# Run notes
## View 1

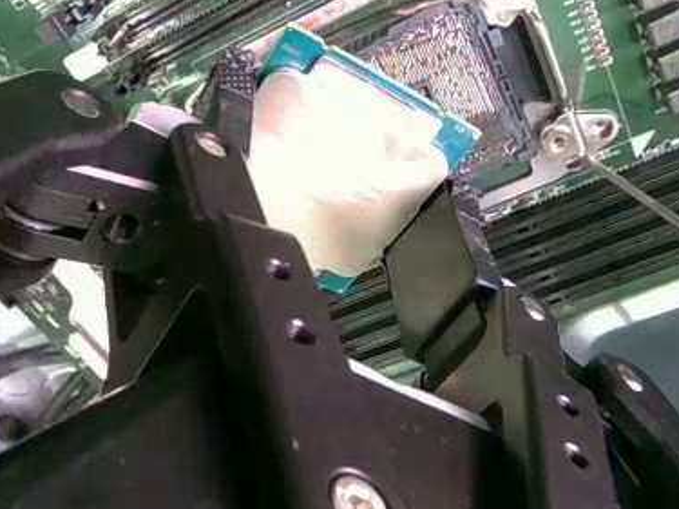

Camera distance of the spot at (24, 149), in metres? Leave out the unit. 0.08
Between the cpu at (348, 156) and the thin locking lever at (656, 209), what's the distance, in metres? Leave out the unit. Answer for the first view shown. 0.11
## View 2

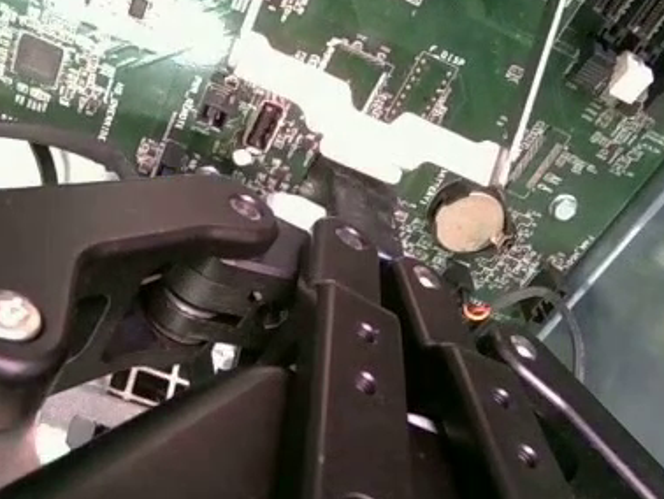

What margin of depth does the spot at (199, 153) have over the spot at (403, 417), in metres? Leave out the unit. 0.11
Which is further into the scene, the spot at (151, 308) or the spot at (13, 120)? spot at (13, 120)
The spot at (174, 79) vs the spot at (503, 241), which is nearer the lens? spot at (174, 79)
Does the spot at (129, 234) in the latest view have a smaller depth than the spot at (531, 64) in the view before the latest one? yep
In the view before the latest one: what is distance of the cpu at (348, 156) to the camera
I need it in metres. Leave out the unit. 0.14
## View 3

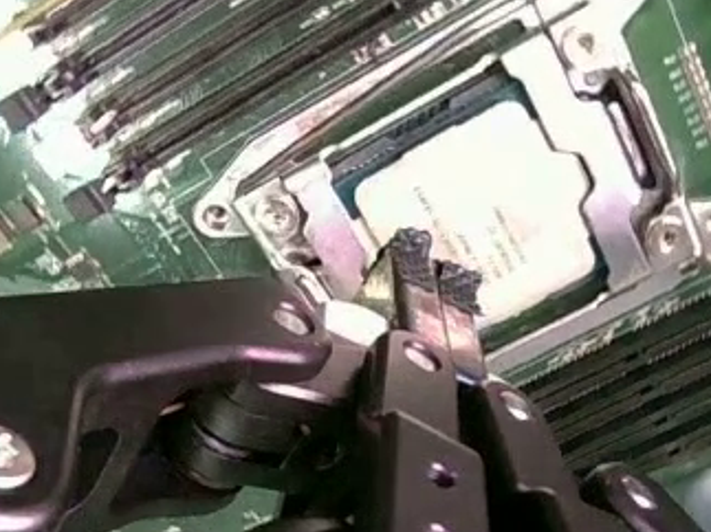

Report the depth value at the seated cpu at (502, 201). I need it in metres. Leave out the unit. 0.18
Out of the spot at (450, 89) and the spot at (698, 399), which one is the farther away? spot at (698, 399)
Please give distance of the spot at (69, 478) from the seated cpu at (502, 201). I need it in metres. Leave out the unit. 0.13
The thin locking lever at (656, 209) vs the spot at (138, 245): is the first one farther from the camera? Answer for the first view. yep
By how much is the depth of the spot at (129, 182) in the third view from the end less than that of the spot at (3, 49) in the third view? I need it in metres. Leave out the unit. 0.07
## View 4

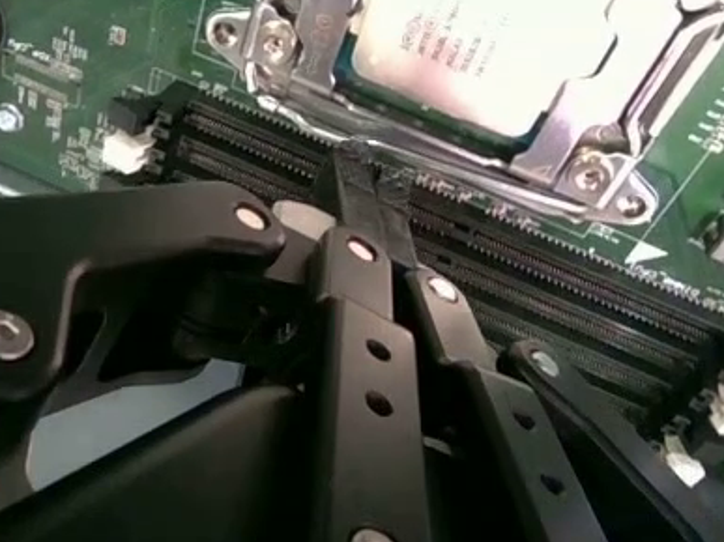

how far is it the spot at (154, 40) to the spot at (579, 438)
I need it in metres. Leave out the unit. 0.12
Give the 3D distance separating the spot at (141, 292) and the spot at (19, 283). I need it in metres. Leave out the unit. 0.02
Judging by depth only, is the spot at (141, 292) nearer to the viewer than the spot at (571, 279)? yep
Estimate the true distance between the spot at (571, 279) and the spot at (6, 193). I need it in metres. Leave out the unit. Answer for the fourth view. 0.15
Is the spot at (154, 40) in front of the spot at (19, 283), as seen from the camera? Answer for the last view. nope
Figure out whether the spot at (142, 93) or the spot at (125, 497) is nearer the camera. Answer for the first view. spot at (125, 497)
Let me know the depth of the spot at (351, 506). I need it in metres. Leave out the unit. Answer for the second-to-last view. 0.09
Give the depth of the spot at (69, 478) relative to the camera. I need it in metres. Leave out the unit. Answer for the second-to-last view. 0.07
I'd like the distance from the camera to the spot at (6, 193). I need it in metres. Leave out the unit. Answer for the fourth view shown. 0.19
